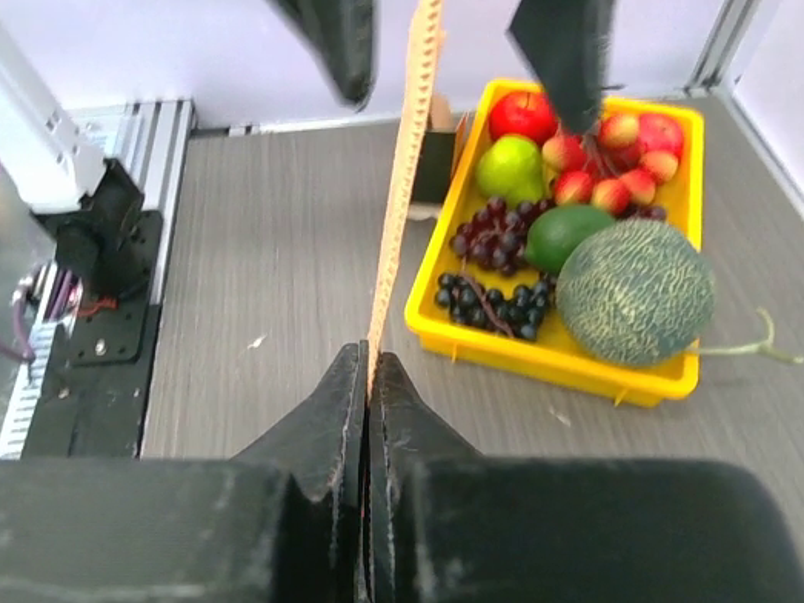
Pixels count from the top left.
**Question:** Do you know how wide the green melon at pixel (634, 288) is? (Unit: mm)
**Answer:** roughly 110 mm

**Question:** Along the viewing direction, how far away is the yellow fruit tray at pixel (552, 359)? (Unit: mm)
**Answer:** The yellow fruit tray at pixel (552, 359) sits about 499 mm away.

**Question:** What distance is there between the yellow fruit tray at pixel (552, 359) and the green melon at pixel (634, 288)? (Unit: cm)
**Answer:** 9.3 cm

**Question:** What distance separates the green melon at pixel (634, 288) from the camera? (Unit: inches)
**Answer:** The depth is 17.4 in.

